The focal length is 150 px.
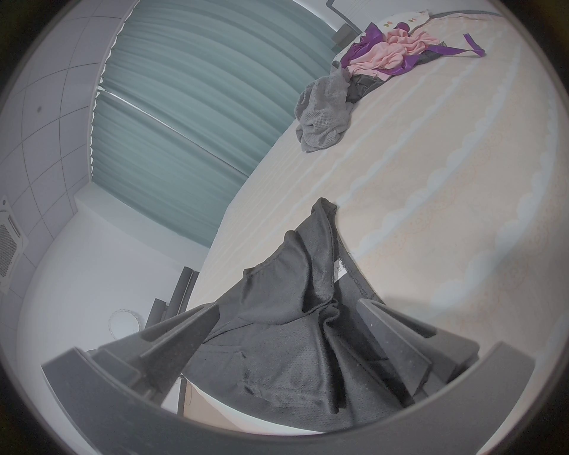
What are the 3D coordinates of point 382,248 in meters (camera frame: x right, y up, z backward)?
(0.086, -0.018, -0.119)

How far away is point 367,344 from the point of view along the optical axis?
81 mm

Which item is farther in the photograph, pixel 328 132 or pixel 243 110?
pixel 243 110

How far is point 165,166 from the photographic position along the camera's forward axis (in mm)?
1501

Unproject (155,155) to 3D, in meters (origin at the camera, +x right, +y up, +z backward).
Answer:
(-1.534, 0.862, -1.391)

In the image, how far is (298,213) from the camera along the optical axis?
266 mm

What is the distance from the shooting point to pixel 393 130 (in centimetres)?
16.0

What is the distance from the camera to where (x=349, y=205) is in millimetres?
177

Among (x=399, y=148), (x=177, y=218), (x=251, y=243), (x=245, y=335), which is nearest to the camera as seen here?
(x=399, y=148)

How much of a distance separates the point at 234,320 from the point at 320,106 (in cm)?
44.0

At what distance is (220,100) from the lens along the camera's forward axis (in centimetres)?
111.8

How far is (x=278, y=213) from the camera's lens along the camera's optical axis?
0.34 meters

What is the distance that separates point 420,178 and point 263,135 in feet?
5.10

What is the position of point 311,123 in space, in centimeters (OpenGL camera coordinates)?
(5.5, 20.9, -27.1)

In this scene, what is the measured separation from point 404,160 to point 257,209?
1.419 ft

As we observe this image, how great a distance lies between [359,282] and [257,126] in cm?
159.9

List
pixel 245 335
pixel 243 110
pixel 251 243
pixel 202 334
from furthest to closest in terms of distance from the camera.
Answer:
pixel 243 110 → pixel 251 243 → pixel 245 335 → pixel 202 334

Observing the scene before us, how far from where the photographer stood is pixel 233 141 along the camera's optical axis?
1395 mm

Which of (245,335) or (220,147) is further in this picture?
(220,147)

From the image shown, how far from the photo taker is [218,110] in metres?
1.18

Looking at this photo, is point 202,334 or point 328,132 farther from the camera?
point 328,132

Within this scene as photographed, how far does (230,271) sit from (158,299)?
2136 millimetres

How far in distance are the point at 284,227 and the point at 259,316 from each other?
156mm
